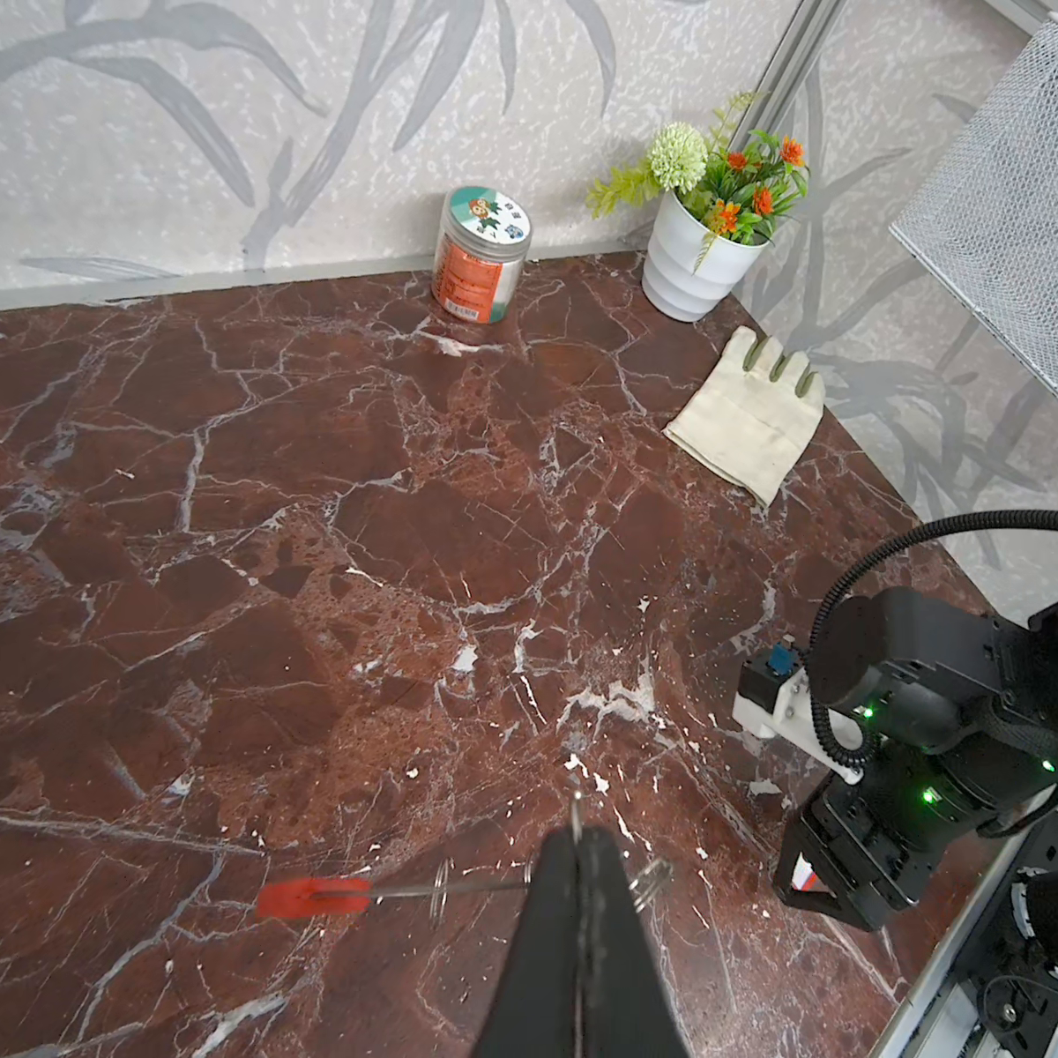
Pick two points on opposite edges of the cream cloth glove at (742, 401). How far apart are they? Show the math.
Actual span ~ 13.3 cm
Opposite edges: (707, 378), (806, 444)
Apparent span = sqrt((806 - 707)**2 + (444 - 378)**2) = 119 px
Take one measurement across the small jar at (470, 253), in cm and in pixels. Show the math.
Actual span ~ 8.0 cm
Opposite edges: (437, 249), (523, 261)
Apparent span = sqrt((523 - 437)**2 + (261 - 249)**2) = 87 px
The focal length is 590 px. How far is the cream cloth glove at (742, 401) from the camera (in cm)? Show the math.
Distance = focal length * actual span / apparent span = 590 * 13.3 / 119 = 65.9 cm
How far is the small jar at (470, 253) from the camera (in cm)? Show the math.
Distance = focal length * actual span / apparent span = 590 * 8.0 / 87 = 54.3 cm
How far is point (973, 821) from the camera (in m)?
0.317
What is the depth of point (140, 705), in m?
0.339
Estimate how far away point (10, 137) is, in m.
0.397
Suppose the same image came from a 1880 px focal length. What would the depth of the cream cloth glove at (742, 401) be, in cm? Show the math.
Distance = focal length * actual span / apparent span = 1880 * 13.3 / 119 = 210.1 cm
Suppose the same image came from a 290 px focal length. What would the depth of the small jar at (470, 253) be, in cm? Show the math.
Distance = focal length * actual span / apparent span = 290 * 8.0 / 87 = 26.7 cm
